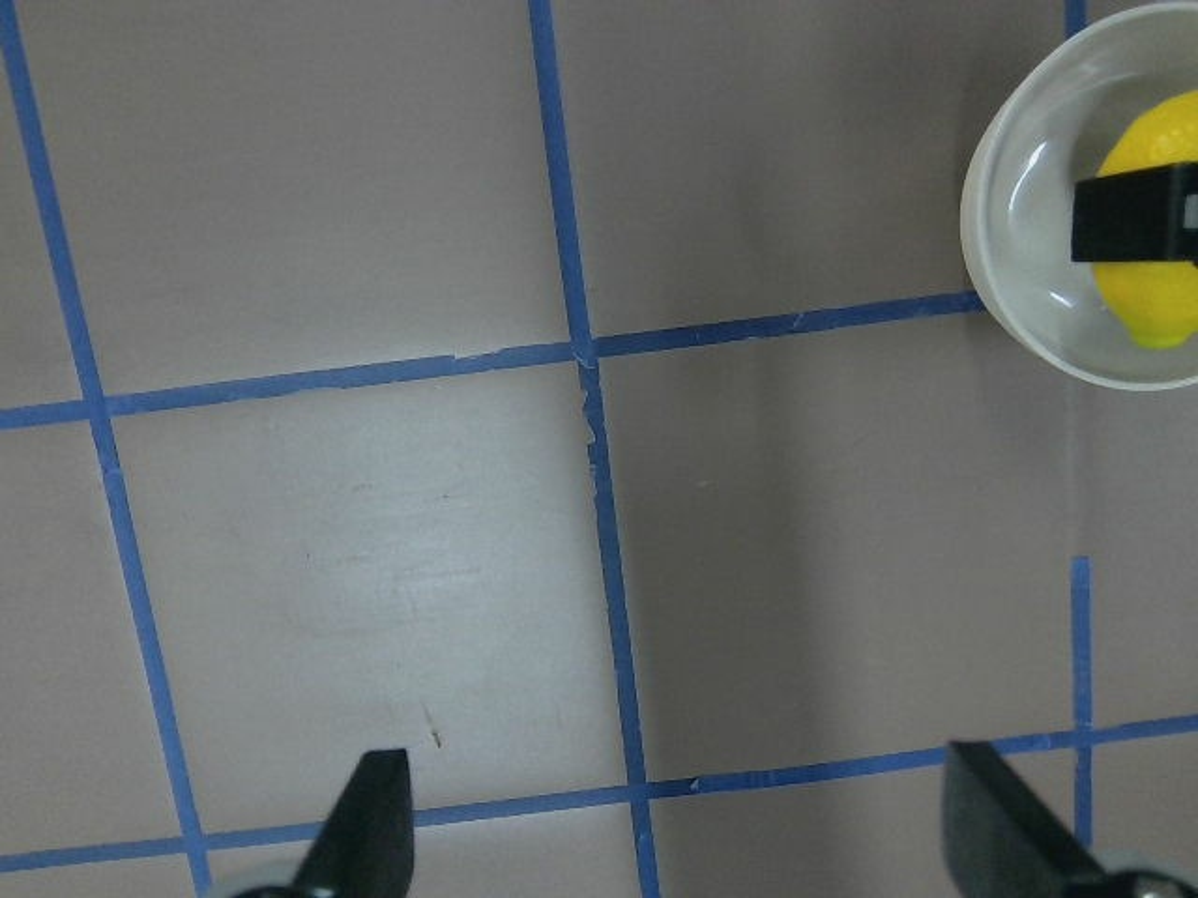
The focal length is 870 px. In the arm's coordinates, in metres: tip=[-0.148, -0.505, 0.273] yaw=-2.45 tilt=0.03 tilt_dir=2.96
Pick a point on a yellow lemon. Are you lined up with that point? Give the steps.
Yellow lemon: pixel (1150, 298)
Where the gripper would land: (621, 490)
Offset right in the image ~ 0.216 m
Offset up in the image ~ 0.089 m
Image right, in the arm's axes = (cos(yaw), sin(yaw)) = (cos(-2.45), sin(-2.45)) = (-0.770, -0.638)
Image up, in the arm's axes = (-sin(yaw), cos(yaw)) = (0.638, -0.770)
Move = offset right * image right + offset up * image up = 0.216 * (-0.770, -0.638) + 0.089 * (0.638, -0.770) = (-0.110, -0.206) m
Target = tip + move = (-0.148, -0.505) + (-0.110, -0.206) = (-0.258, -0.711) m
Distance to move = sqrt((-0.110)**2 + (-0.206)**2) = 0.234 m
Lined up (within 0.02 m)? 0.234 >= 0.02, so no
